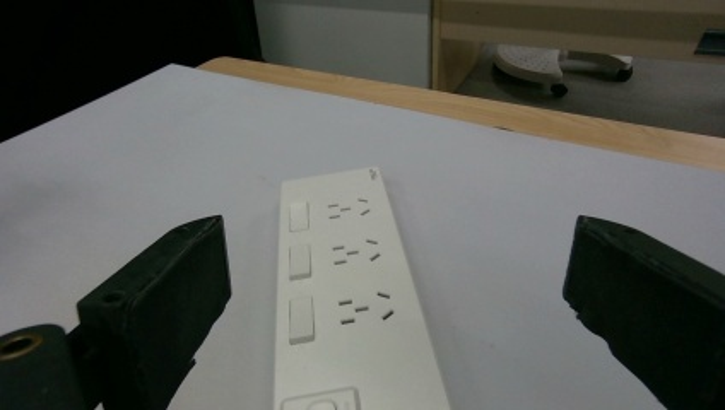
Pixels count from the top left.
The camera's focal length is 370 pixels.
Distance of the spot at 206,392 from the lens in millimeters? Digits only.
212

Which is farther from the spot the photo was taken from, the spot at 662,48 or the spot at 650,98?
spot at 650,98

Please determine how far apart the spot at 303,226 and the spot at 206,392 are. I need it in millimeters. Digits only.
120

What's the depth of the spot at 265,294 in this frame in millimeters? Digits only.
260

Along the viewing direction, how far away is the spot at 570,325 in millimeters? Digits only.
222

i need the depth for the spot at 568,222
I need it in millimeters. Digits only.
283

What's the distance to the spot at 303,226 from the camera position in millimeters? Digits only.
272

